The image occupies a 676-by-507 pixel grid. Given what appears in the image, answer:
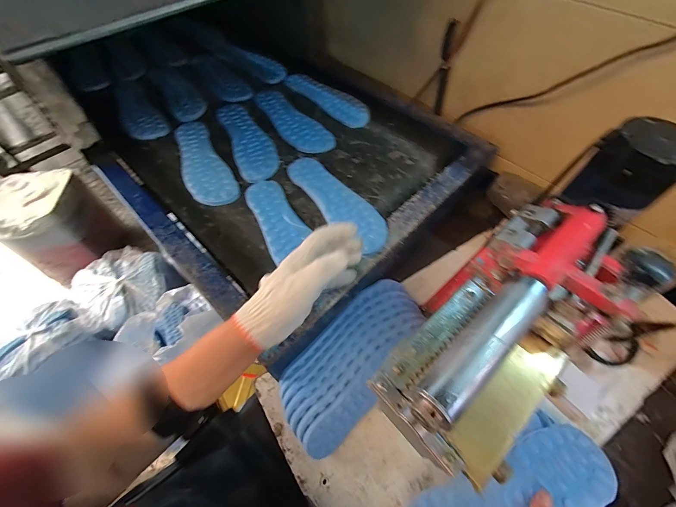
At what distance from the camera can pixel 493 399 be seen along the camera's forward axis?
0.281 m

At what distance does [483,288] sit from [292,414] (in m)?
0.295

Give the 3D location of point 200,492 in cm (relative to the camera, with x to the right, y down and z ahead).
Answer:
(-17.1, 29.7, 38.2)

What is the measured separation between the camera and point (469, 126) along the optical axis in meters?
0.633

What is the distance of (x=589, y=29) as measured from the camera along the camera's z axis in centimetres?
46.0

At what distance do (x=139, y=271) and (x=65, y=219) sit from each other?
1.087 feet

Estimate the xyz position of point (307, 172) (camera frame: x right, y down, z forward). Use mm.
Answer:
(-57, -152, 577)

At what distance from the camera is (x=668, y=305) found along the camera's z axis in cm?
54.3

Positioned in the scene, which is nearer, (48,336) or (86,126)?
(86,126)

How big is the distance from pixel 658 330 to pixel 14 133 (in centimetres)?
229.9

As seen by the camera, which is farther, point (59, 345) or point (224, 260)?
point (59, 345)

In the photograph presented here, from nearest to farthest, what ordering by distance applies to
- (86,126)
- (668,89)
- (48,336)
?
1. (668,89)
2. (86,126)
3. (48,336)

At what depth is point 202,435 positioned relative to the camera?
0.313m

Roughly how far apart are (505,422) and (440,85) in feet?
2.034

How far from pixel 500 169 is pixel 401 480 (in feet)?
1.891

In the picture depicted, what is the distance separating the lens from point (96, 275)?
3.323 ft

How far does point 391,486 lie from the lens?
0.412 m

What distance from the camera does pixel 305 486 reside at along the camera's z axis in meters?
0.415

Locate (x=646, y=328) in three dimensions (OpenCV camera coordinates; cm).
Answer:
(49.0, 12.0, 48.7)

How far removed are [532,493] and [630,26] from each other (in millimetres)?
620

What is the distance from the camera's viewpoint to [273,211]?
0.528 metres

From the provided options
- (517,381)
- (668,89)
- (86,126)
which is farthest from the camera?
(86,126)

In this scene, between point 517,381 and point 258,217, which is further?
point 258,217
